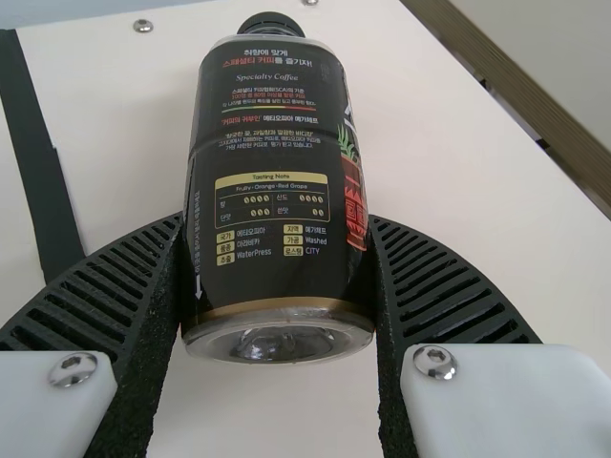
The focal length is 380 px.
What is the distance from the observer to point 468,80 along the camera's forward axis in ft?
0.98

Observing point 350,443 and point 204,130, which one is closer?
point 204,130

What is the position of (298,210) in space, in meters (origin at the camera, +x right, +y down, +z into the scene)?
(-0.002, -0.005, 0.099)

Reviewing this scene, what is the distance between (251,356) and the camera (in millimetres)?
113

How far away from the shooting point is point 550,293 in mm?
214

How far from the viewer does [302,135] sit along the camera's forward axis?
108 mm

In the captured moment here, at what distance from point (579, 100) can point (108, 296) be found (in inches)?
15.93

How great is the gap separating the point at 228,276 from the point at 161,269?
0.02 meters

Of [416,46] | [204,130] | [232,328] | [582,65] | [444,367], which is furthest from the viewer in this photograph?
[582,65]

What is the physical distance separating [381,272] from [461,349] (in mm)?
32

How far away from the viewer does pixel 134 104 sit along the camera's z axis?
0.23 meters

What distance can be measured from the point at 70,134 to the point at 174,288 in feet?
0.54

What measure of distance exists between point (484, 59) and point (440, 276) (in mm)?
362

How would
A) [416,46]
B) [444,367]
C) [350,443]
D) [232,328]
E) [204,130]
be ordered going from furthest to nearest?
1. [416,46]
2. [350,443]
3. [204,130]
4. [232,328]
5. [444,367]

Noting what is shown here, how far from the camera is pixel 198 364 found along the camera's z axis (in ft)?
0.55

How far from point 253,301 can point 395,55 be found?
0.902 ft

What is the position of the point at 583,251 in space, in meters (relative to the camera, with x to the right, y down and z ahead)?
(0.174, 0.014, 0.233)

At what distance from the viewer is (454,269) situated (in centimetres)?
9.1

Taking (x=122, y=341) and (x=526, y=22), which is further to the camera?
(x=526, y=22)

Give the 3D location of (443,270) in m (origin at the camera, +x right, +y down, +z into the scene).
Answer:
(0.034, 0.010, 0.092)

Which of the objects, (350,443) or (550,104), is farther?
(550,104)

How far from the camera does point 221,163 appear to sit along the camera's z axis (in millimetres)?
105

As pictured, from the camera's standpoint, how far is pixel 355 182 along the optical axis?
0.11 metres
